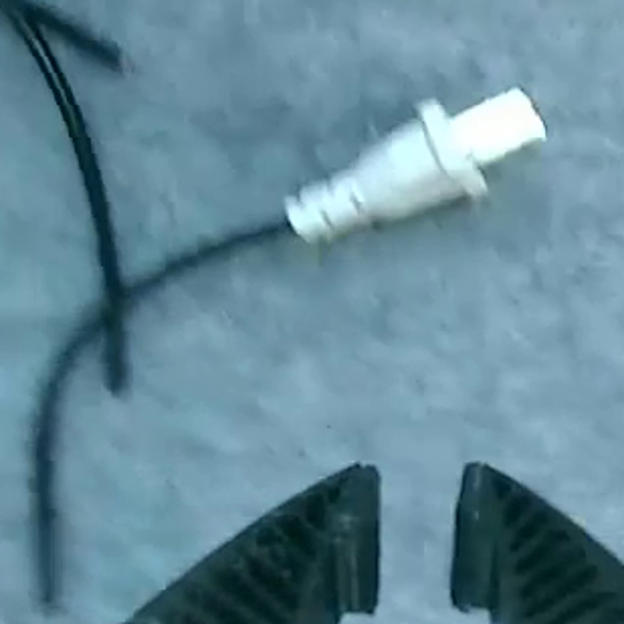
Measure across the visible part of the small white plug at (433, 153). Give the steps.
True size ≈ 5.5 cm
Opposite edges: (298, 192), (543, 123)
Apparent size = √((543 - 298)² + (192 - 123)²) = 255 px
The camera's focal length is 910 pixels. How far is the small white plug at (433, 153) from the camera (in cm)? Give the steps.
Depth = focal length · true size / apparent size = 910 · 5.5 / 255 = 19.6 cm
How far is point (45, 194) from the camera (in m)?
0.20
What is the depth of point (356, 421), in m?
0.21
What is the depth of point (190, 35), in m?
0.19
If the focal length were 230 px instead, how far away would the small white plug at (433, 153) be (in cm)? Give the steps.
Depth = focal length · true size / apparent size = 230 · 5.5 / 255 = 5.0 cm
